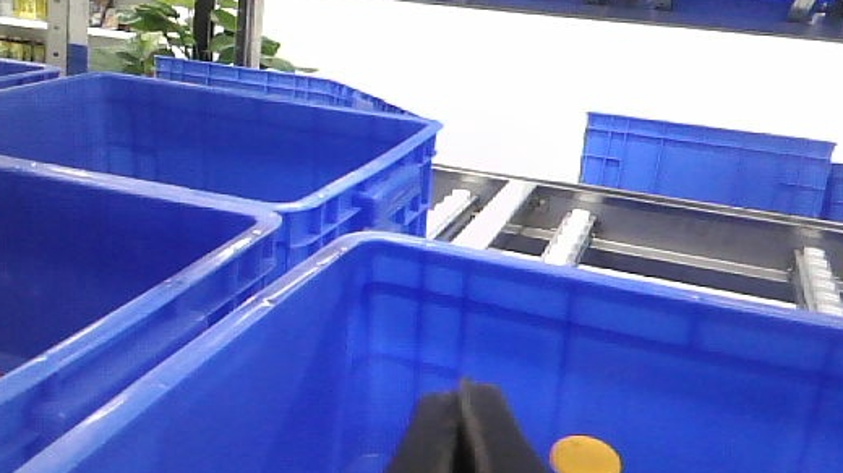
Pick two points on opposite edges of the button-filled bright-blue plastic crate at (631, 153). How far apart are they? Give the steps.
Real span ~ 41.3 cm
Opposite edges: (583, 146), (826, 180)
Span in the image = sqrt((826 - 583)**2 + (180 - 146)**2) = 245 px
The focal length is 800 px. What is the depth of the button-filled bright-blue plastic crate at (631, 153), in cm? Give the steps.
Depth = focal length * real span / span in the image = 800 * 41.3 / 245 = 134.9 cm
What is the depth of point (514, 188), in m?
1.115
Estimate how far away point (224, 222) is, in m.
0.522
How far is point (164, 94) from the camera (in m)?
0.878
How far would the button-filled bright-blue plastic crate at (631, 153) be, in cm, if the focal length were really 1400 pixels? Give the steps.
Depth = focal length * real span / span in the image = 1400 * 41.3 / 245 = 236.0 cm
